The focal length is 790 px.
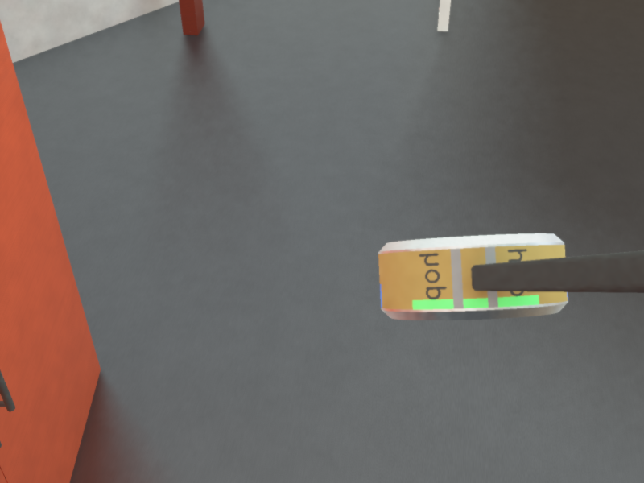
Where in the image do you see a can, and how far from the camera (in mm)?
(447, 278), 328 mm

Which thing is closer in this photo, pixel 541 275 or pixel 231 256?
pixel 541 275

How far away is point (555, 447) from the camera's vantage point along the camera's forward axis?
1428 mm

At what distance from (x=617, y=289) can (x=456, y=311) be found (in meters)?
0.07

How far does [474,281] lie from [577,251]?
1621 millimetres

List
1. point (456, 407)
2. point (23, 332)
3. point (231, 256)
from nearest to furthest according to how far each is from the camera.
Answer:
point (23, 332)
point (456, 407)
point (231, 256)

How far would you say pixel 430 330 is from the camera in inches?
65.22

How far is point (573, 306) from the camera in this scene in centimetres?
170.7

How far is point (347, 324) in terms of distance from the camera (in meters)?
1.67

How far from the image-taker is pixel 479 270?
0.32m

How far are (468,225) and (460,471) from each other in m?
0.70

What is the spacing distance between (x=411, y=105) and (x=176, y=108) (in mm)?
711

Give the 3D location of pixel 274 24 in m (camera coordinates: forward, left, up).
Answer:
(2.827, 0.169, 0.780)

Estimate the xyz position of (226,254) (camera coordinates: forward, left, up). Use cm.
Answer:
(185.2, 22.5, -3.1)

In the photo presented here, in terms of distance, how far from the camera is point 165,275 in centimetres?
179.8

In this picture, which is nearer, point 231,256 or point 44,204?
point 44,204

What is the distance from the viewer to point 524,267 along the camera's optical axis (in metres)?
0.30

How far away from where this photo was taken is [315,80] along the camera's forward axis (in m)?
2.50
